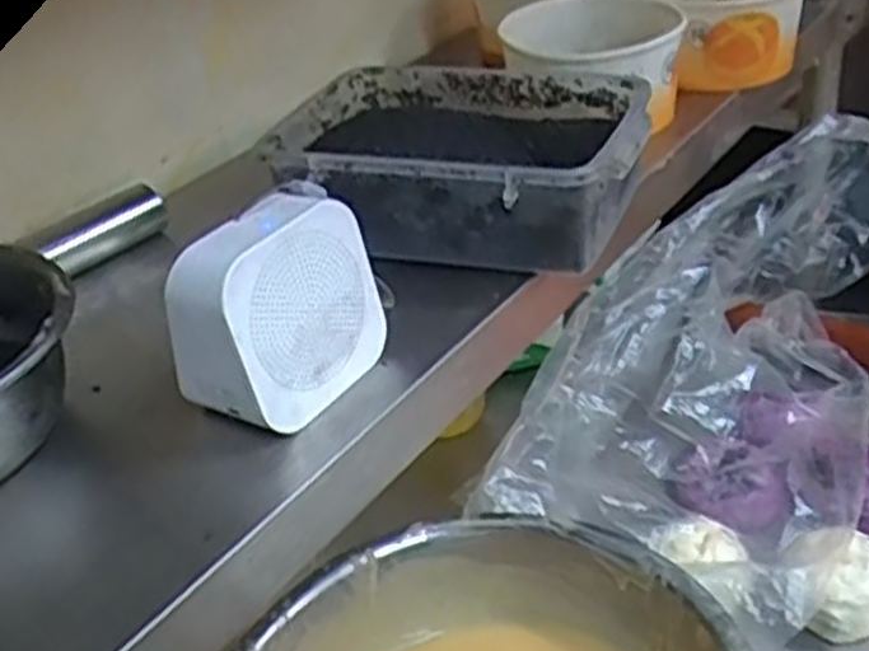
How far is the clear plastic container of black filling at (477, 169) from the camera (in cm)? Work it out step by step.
Edges: (254, 154), (637, 176)
Physical size ~ 23.5 cm
Size in the image = sqrt((637 - 254)**2 + (176 - 154)**2) = 384 px
Focal length ~ 990 px
Depth = focal length * physical size / size in the image = 990 * 23.5 / 384 = 60.6 cm
